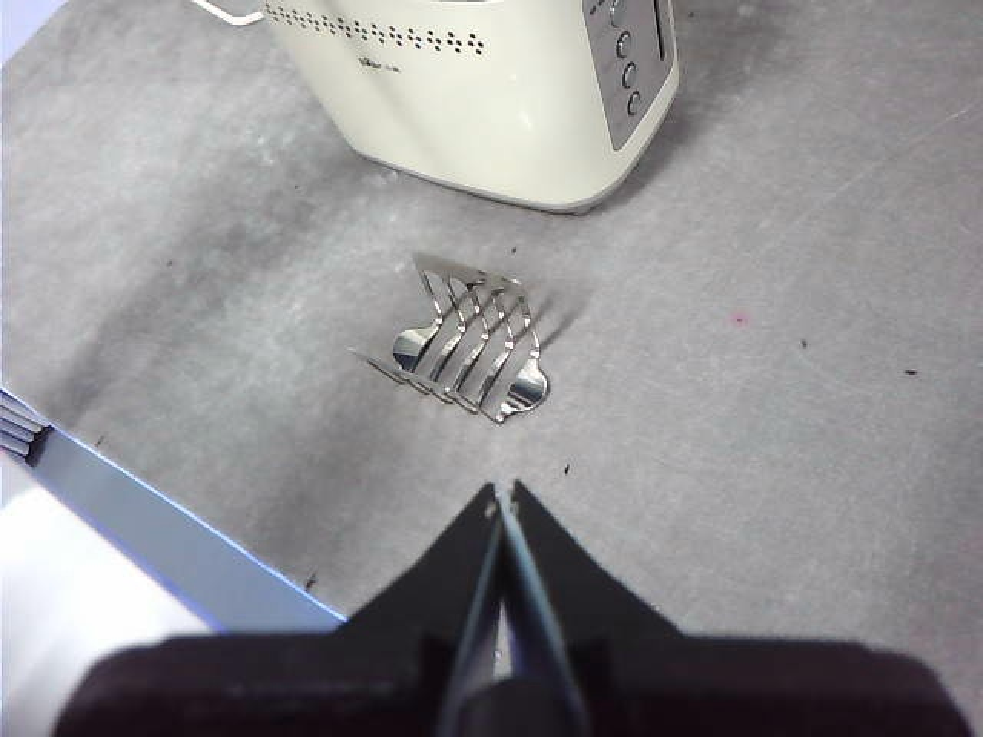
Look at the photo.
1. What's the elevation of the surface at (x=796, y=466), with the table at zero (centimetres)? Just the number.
0.0
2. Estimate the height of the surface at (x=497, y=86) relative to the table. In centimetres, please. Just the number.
11.9
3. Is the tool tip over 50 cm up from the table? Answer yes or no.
No
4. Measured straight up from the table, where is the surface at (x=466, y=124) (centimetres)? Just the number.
8.5
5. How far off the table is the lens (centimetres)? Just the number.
36.5
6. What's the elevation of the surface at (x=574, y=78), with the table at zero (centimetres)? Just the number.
11.3
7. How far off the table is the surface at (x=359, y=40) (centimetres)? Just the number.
13.8
